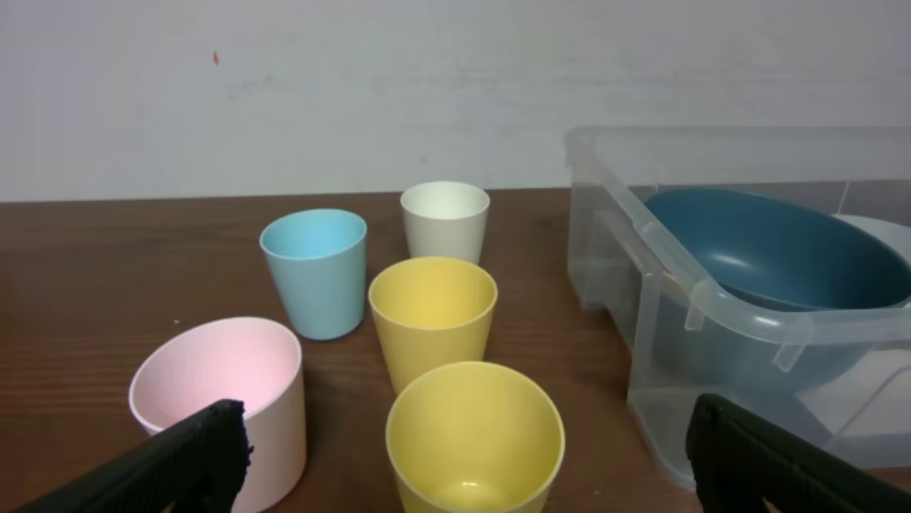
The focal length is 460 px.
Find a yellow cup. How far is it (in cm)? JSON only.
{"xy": [432, 294], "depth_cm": 31.8}
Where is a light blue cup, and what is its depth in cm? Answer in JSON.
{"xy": [311, 241], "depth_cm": 36.3}
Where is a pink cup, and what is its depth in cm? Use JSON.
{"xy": [232, 358], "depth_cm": 25.9}
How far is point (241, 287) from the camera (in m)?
0.417
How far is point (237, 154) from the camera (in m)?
0.557
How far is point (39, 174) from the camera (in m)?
0.548
